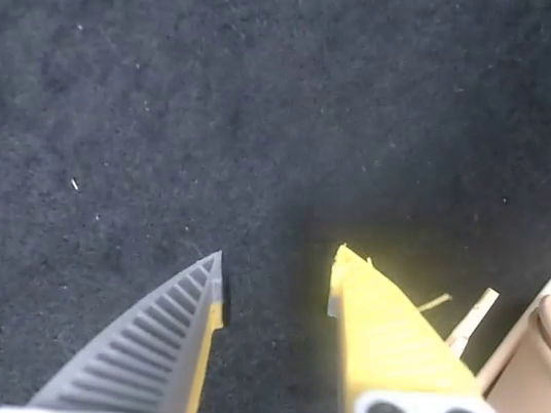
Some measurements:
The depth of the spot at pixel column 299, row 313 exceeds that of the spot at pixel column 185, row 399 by 0.076 m.
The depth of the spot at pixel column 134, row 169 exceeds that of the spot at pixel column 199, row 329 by 0.043 m.
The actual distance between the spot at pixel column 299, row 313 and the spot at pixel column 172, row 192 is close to 0.063 m.
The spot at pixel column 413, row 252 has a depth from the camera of 0.165 m.
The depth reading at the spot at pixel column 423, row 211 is 0.160 m.
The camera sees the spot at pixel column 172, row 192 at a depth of 0.152 m.
